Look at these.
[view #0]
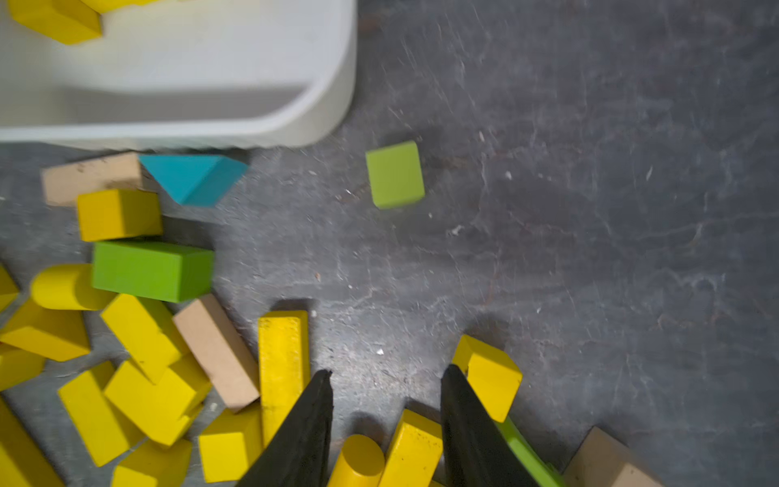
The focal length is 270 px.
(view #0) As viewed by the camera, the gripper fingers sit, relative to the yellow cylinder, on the right.
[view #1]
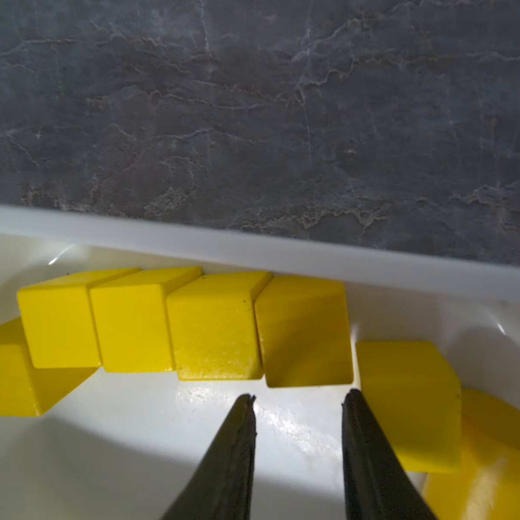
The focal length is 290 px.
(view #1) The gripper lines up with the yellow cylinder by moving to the right.
